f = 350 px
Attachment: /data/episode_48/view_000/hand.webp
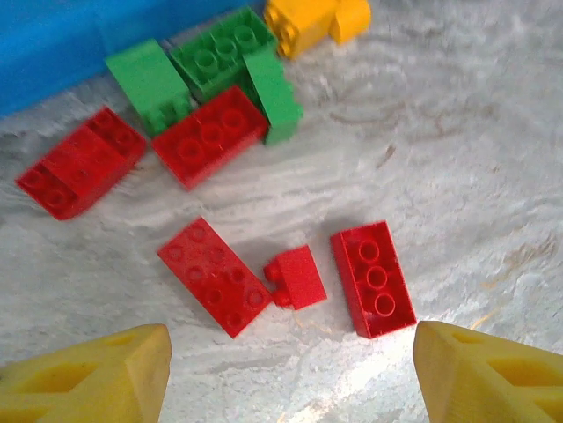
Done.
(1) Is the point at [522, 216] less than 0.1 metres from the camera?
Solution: Nope.
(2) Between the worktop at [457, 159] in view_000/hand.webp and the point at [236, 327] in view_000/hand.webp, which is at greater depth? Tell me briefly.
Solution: It would be the worktop at [457, 159] in view_000/hand.webp.
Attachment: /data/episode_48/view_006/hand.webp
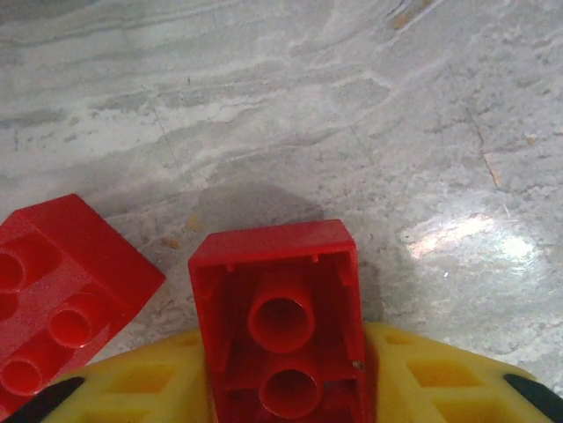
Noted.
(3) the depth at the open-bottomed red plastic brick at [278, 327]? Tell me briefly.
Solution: Depth: 0.074 metres.
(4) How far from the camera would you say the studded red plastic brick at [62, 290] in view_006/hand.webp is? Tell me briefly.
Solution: Depth: 0.074 metres.
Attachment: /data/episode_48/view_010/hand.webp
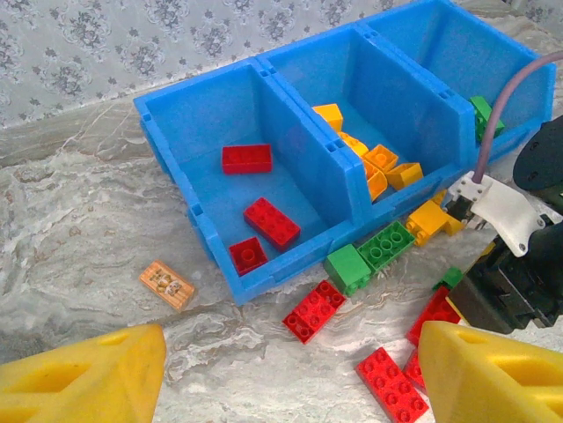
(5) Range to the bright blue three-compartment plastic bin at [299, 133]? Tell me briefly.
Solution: Maybe 0.378 metres.
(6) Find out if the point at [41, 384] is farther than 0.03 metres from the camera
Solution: Yep.
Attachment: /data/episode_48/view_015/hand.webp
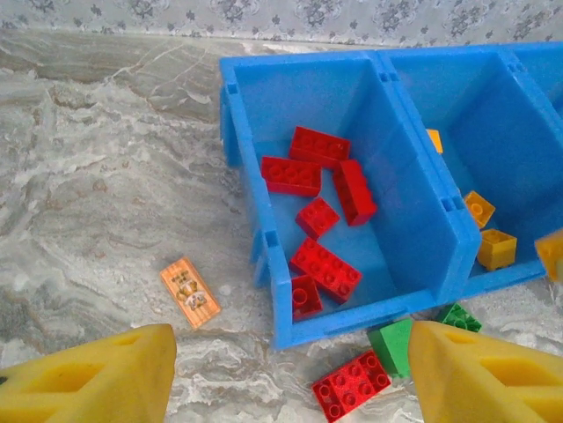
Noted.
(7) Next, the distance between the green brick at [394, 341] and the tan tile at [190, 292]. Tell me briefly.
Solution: Best guess: 0.182 metres.
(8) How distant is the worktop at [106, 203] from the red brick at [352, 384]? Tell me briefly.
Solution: It comes to 0.286 metres.
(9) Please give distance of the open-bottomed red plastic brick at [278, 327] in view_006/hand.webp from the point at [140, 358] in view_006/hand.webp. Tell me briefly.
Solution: roughly 0.029 metres
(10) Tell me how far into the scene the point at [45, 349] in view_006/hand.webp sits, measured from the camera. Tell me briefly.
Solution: About 0.074 metres from the camera.
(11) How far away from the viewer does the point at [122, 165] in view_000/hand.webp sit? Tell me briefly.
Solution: 0.197 metres from the camera.
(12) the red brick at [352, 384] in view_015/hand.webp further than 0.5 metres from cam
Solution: Nope.
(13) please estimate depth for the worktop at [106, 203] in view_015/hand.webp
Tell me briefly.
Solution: Maybe 0.342 metres.
